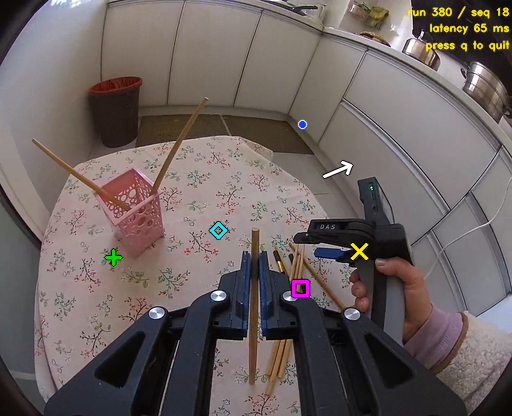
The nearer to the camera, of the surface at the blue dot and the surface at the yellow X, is the surface at the yellow X.
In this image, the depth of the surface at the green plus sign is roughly 247 mm.
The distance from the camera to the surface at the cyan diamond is 338 mm.
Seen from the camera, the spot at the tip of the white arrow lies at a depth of 876 mm.
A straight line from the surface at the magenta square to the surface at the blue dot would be 1111 mm long.
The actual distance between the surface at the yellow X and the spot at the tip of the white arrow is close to 806 mm.
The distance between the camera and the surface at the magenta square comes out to 308 mm.
